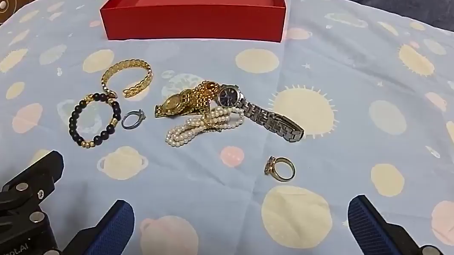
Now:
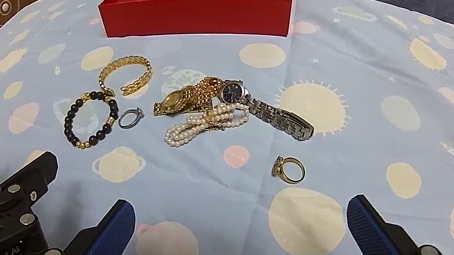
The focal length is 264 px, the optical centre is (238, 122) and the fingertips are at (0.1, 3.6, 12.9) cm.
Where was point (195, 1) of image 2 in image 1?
[194, 8]
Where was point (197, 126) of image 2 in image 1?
[196, 128]
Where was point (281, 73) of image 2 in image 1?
[275, 78]
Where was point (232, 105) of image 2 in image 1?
[228, 109]
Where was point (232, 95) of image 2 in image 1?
[229, 99]
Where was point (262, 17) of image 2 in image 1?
[257, 24]
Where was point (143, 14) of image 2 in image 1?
[143, 18]
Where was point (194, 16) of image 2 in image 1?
[193, 22]
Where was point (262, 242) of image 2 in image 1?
[256, 235]
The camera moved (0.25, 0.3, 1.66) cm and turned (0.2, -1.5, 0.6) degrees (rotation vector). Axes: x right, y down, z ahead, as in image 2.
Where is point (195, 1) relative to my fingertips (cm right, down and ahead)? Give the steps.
Match in image 1: (194, 8)
Lens distortion: too large to triangulate
Depth by eye: about 27.3 cm
Right of the camera: about -4.9 cm
Down from the camera: about -13.7 cm
Offset = (right, down, depth) - fingertips = (-4.9, -13.7, 27.3) - (0.1, 3.6, 12.9) = (-5.0, -17.3, 14.4) cm
Would closing now pinch that exact spot? no
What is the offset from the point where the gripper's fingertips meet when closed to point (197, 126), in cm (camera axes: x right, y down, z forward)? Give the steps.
Match in image 1: (196, 128)
Lens distortion: small
With the camera's turn undone = (196, 128) rotated by (-0.2, 1.5, -0.6) degrees = (203, 129)
Parallax in x = 203 - 197 = 6 px, too small to triangulate
Depth by eye: about 20.6 cm
Right of the camera = (x - centre x) * depth / focal length = (197 - 238) * 20.6 / 264 = -3.2 cm
Down from the camera = (y - centre y) * depth / focal length = (126 - 122) * 20.6 / 264 = 0.3 cm
Offset = (right, down, depth) - fingertips = (-3.2, 0.3, 20.6) - (0.1, 3.6, 12.9) = (-3.3, -3.3, 7.7) cm
Would closing now pinch that exact spot? no
